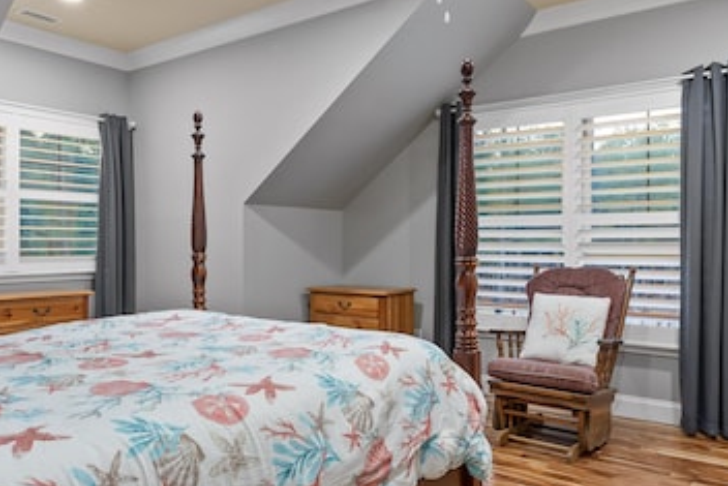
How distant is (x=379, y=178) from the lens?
5237 millimetres

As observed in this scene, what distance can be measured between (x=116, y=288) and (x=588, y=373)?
3.46 meters

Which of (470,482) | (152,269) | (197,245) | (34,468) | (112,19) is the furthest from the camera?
(152,269)

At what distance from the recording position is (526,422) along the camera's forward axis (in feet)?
12.8

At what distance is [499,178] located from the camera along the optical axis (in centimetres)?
471

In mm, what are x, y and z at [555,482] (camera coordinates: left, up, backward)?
(-881, -1114, -3102)

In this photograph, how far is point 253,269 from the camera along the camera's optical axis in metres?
4.61

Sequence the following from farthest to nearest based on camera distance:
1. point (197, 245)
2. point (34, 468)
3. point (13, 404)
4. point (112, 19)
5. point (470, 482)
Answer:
point (112, 19) > point (197, 245) > point (470, 482) > point (13, 404) > point (34, 468)

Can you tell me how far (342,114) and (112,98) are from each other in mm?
2135

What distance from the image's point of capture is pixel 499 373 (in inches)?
145

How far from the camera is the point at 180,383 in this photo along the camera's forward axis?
1687 millimetres

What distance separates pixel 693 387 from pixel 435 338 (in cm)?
170

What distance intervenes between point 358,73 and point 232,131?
1.15 metres

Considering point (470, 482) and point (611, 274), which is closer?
point (470, 482)

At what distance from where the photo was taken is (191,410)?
58.3 inches

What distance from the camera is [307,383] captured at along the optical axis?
5.88ft

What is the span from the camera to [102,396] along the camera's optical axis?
1.56m

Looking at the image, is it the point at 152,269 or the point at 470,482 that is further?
the point at 152,269

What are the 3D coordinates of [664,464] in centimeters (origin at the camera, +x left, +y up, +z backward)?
(-149, -111, -337)

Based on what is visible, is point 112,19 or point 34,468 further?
point 112,19

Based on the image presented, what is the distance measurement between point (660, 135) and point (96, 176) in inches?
160

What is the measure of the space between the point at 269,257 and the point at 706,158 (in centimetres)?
283

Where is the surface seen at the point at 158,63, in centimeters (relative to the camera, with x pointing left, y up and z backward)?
(162, 141, -504)
